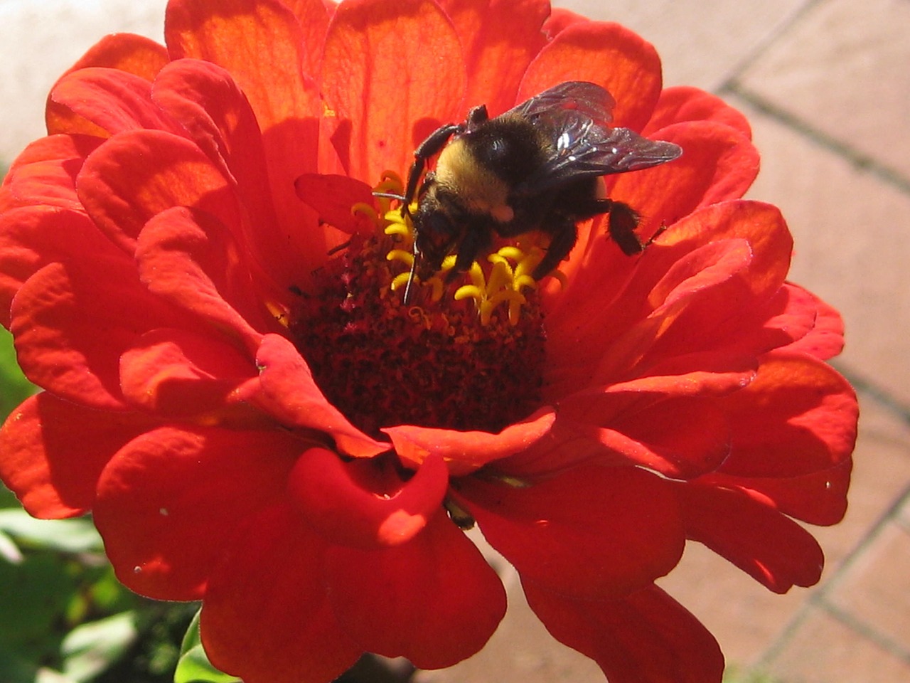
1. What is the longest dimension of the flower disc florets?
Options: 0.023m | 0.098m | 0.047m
0.023m
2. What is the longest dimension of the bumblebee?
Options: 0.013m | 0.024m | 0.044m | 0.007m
0.024m
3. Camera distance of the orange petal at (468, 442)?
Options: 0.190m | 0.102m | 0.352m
0.102m
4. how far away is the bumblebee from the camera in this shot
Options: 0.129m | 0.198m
0.129m
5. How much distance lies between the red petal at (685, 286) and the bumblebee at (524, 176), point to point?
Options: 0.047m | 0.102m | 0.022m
0.022m
